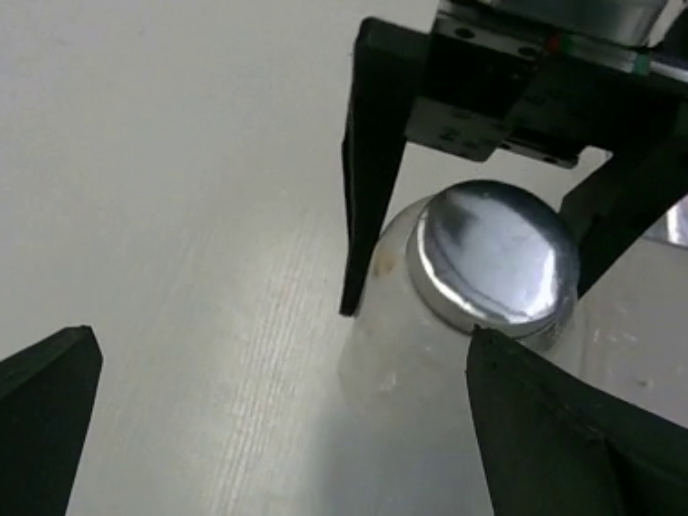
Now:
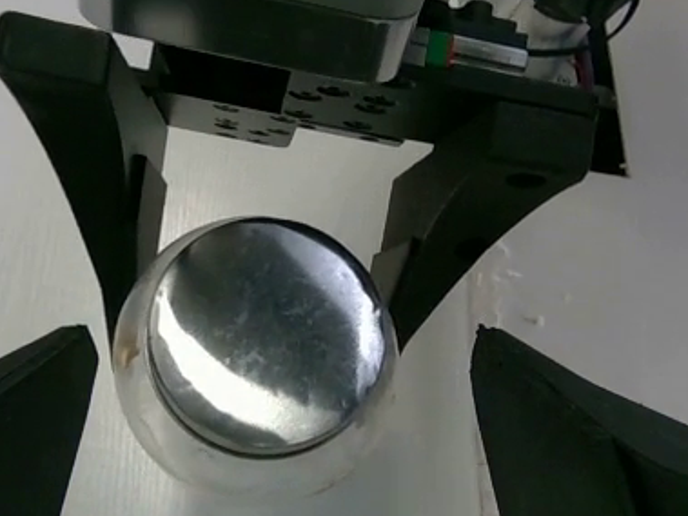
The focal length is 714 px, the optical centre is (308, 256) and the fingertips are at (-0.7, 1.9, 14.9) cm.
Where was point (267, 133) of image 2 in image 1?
[477, 145]
